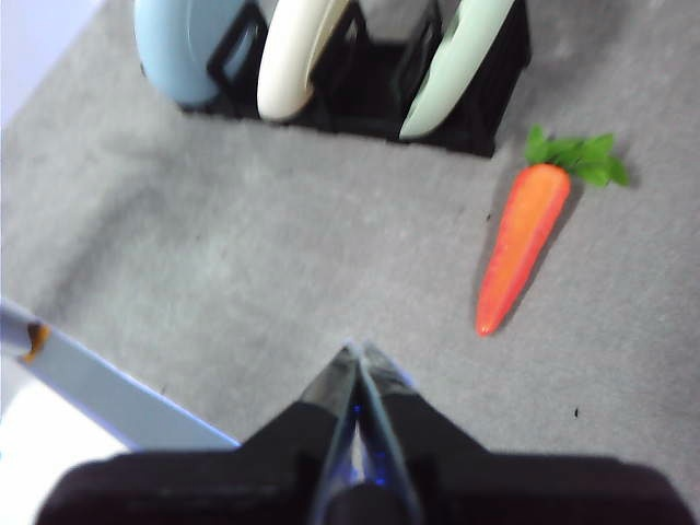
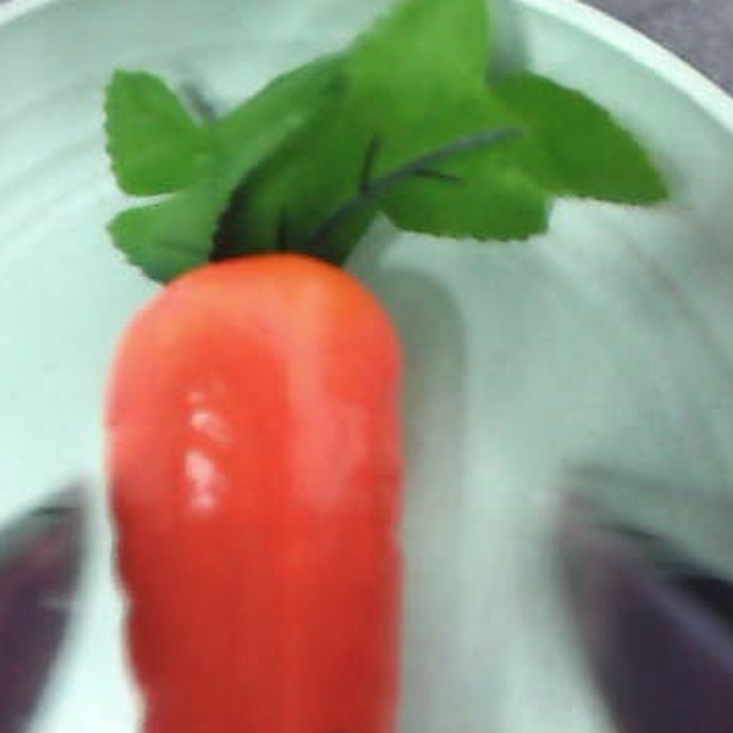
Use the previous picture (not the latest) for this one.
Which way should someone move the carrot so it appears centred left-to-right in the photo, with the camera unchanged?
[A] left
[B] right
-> A
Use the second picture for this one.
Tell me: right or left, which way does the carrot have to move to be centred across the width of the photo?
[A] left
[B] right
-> B
